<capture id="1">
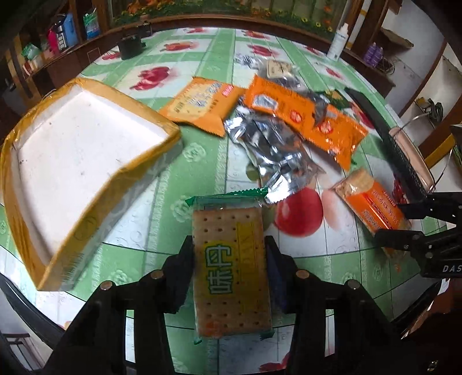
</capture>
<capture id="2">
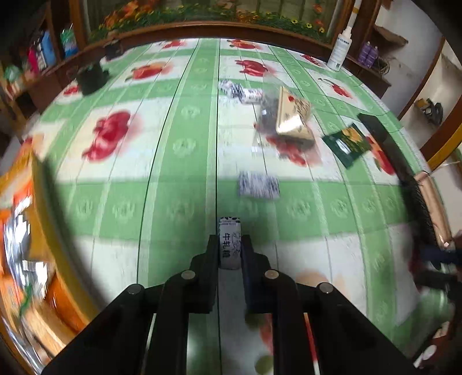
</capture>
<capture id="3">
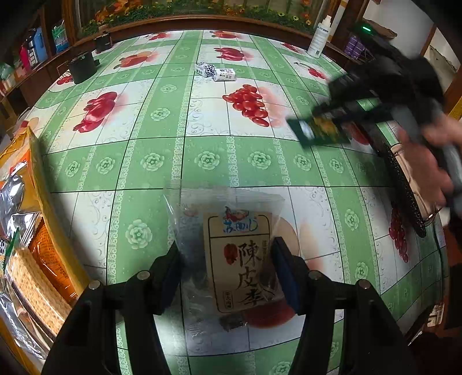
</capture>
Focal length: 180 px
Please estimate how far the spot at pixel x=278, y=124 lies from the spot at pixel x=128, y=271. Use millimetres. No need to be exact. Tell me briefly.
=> About 215 mm, straight-line.
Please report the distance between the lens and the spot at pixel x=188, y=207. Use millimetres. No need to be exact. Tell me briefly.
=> Somewhere near 137 mm.
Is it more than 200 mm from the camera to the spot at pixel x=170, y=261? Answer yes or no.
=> no
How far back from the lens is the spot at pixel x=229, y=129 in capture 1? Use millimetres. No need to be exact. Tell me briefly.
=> It's 170 mm away.
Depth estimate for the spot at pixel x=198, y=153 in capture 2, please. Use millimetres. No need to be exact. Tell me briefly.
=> About 166 mm.
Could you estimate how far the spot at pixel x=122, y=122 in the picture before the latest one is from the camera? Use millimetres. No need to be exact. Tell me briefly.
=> Close to 183 mm.
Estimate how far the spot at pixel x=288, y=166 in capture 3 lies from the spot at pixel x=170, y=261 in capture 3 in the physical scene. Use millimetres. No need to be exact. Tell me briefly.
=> Close to 139 mm.
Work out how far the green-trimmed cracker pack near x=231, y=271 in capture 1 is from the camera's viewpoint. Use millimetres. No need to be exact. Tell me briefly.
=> 95 mm, roughly.
